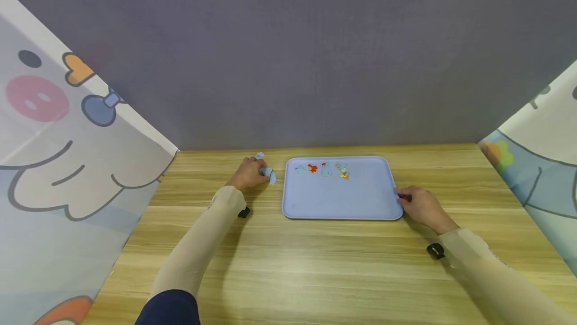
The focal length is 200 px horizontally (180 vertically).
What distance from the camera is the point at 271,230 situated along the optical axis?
52.1 centimetres

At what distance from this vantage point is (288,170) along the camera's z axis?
0.632 meters

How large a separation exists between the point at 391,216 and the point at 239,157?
1.600ft

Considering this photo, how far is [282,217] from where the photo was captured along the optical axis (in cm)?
53.8

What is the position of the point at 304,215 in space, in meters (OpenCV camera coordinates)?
(0.037, 0.153, 0.531)

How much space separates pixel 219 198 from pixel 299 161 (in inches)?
11.09

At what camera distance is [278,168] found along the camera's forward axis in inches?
25.22

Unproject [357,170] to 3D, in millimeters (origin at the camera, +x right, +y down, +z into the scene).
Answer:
(199, 26, 600)

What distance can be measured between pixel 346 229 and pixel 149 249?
0.507 meters

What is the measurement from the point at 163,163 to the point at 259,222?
402 millimetres

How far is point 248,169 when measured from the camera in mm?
546

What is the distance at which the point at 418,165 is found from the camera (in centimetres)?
60.6

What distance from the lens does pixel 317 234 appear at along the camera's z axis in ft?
1.636

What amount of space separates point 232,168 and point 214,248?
0.306 m

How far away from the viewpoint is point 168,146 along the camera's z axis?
679 mm

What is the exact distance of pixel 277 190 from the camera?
600 mm

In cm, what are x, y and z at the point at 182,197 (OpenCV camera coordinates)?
(-32.8, 11.8, 62.1)
